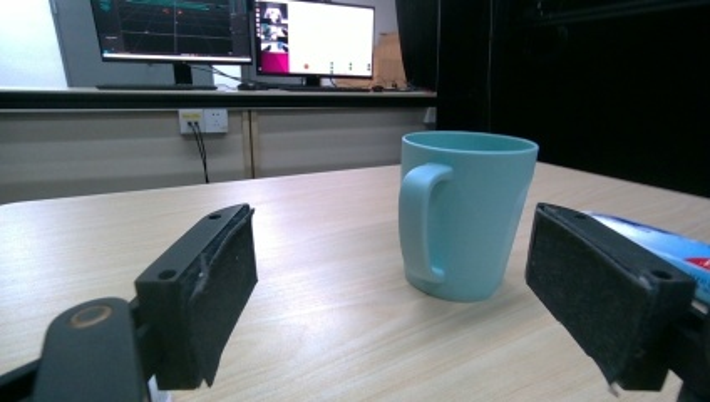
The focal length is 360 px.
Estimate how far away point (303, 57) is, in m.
1.74
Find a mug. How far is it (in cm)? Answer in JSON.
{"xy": [466, 170], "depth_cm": 20.3}
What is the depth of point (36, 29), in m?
1.85
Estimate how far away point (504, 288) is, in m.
0.25
